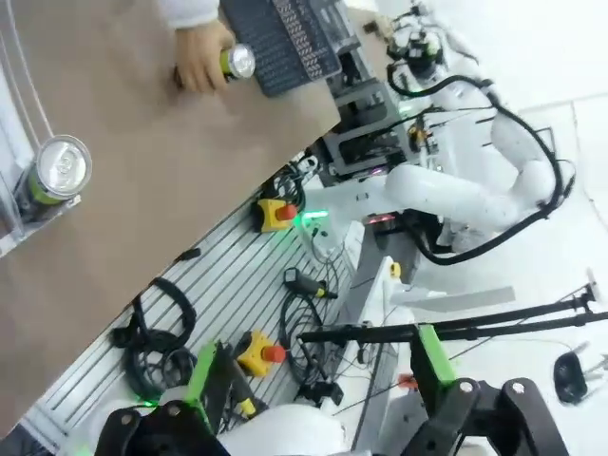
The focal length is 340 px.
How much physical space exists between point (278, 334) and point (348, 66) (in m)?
3.790

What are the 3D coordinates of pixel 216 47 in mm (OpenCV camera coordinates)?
(-145, -305, 453)

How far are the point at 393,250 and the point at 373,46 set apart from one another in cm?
248.4

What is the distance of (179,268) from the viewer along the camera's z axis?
660 mm

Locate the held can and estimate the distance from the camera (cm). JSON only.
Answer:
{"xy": [235, 62], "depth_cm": 47.1}

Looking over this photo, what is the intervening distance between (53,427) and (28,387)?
177 mm

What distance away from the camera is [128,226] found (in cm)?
43.1

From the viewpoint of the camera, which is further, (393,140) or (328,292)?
(393,140)

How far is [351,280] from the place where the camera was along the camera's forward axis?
4.143 feet

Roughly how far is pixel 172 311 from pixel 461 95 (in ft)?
3.114

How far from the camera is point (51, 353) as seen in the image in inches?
12.17

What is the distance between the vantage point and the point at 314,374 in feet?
2.895

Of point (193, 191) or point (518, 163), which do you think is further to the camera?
point (518, 163)

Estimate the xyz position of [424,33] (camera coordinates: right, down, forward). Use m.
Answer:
(0.305, -0.570, 0.767)

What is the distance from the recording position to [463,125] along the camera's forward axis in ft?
8.215

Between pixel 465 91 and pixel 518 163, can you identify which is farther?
pixel 465 91

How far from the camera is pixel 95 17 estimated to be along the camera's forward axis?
1.242ft

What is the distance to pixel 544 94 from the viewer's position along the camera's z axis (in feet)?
9.564
